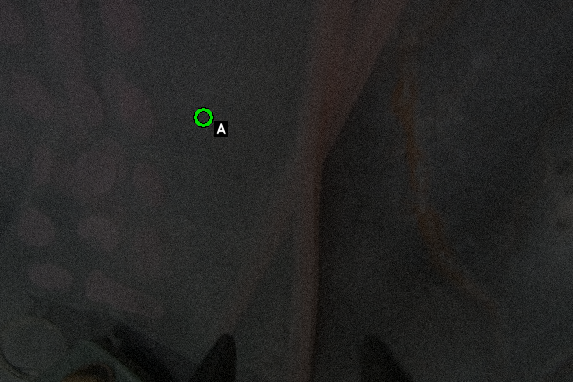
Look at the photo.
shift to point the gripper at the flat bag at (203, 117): left 4.1 cm, up 6.2 cm
